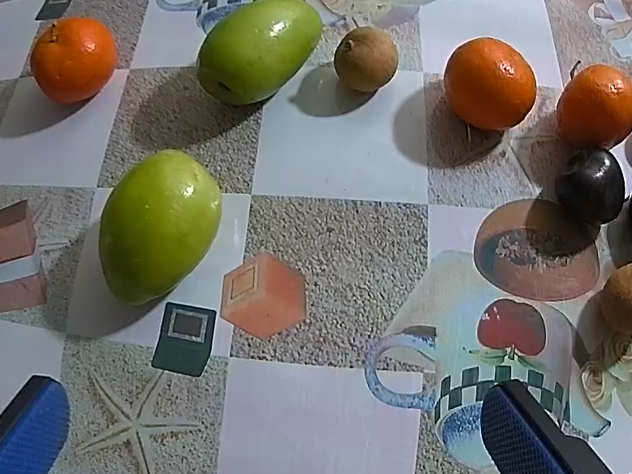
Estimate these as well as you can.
A gripper closing on the large green fruit at pixel (161, 217) needs an opening of about 5.0 cm.
Looking through the camera, the large green fruit at pixel (161, 217) is about 15.3 cm away.
